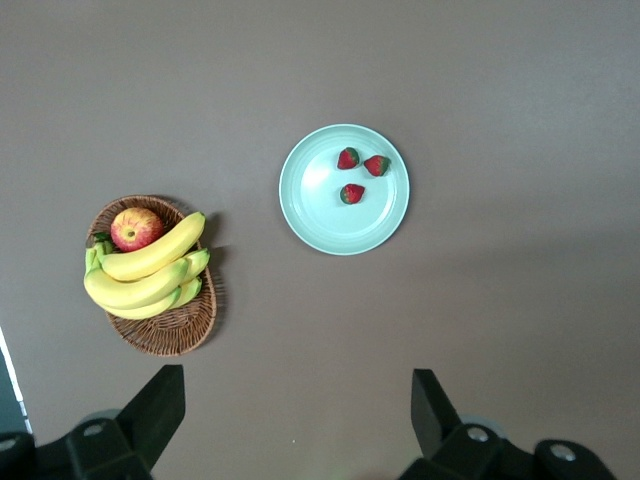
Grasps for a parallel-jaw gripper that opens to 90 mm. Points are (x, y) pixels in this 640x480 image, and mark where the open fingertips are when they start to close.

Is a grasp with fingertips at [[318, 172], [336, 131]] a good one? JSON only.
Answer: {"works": false, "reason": "misses"}

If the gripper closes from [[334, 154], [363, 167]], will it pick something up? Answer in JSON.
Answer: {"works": true}

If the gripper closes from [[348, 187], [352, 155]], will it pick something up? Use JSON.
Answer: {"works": false, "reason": "finger_hits_object"}

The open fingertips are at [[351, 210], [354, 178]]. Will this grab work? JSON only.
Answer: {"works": true}

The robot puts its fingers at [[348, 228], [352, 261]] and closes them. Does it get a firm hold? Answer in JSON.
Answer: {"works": true}

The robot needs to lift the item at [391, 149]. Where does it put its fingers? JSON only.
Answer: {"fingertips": [[360, 227], [372, 253]]}

